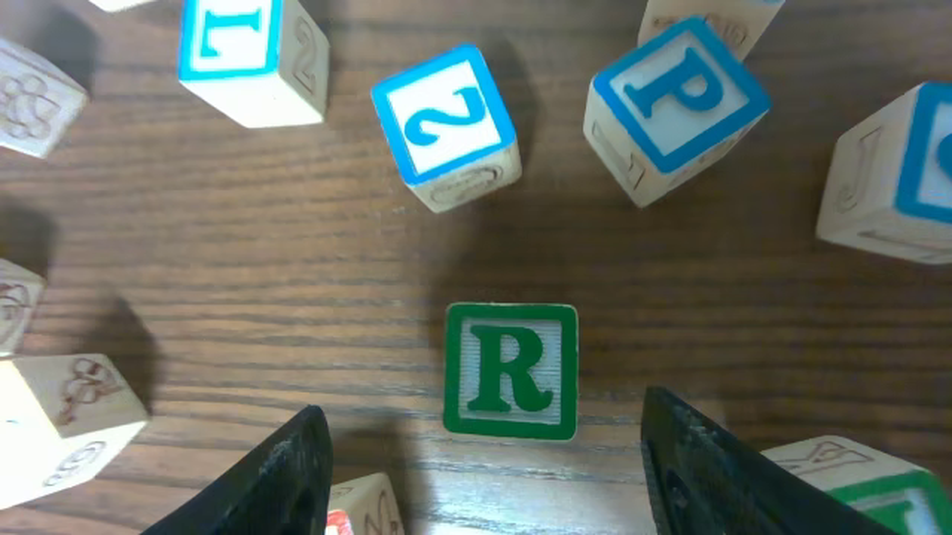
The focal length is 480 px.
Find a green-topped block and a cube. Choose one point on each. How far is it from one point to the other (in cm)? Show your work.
Green-topped block: at (510, 341), depth ≈ 10.9 cm
Cube: at (441, 109), depth ≈ 12.0 cm
Difference in the image plane ≈ 5.8 cm
Depth difference = 12.0 - 10.9 = 1.1 cm
Distance = √(difference in the image plane² + depth difference²) = √(5.8² + 1.1²) = 5.9 cm
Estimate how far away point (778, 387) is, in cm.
12.7
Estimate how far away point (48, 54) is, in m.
0.18
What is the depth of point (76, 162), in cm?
17.2
